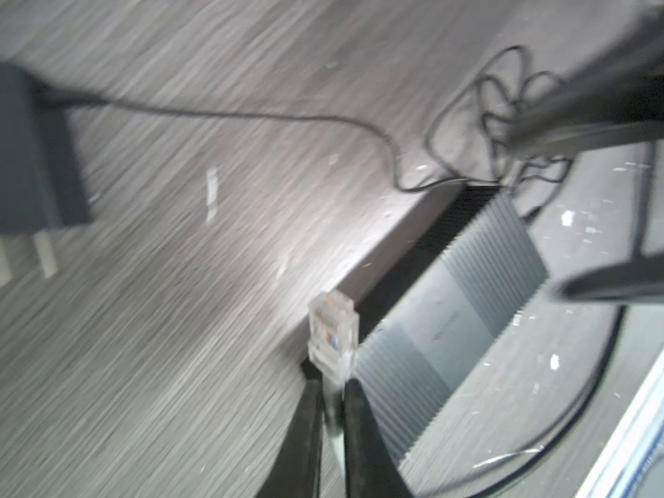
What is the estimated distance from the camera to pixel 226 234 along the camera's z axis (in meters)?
0.13

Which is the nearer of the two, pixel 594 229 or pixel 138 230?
pixel 138 230

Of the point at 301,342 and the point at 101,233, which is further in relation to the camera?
the point at 301,342

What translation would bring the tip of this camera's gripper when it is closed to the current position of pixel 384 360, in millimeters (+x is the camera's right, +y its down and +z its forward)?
(27, 3, 42)

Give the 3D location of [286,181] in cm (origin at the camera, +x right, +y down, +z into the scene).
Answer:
(-2.2, -3.1, 13.7)

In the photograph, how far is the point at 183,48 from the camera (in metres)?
0.12

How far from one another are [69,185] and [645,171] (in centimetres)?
38.1

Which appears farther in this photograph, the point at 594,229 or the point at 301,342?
the point at 594,229

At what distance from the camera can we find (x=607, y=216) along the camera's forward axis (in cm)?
22.1

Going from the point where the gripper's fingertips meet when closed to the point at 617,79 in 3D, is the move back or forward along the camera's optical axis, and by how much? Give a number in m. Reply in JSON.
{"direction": "back", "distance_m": 0.031}

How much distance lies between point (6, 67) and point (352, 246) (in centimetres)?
14.0

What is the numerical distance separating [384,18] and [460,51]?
0.168 feet

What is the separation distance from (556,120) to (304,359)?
14.1 cm

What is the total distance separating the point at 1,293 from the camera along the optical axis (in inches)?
4.27

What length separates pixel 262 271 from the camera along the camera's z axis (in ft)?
0.46

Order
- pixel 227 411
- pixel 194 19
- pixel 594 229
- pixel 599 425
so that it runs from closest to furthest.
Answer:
pixel 194 19 → pixel 227 411 → pixel 594 229 → pixel 599 425

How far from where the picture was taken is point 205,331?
0.14m

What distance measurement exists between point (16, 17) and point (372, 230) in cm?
16.5

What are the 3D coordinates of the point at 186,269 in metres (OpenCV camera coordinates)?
(-0.067, 0.009, 0.128)

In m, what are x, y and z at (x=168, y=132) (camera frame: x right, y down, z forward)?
(-0.071, -0.047, 0.118)

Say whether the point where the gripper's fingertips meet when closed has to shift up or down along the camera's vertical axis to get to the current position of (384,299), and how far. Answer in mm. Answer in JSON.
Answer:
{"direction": "up", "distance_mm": 23}

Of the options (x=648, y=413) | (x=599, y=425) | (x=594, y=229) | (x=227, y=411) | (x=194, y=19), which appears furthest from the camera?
(x=648, y=413)

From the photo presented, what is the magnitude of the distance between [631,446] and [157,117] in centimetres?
45.7

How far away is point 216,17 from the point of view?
118mm

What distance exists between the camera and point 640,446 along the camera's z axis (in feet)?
0.92

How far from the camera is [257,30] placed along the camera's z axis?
0.12m

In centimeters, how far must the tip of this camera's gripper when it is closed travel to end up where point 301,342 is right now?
5.8
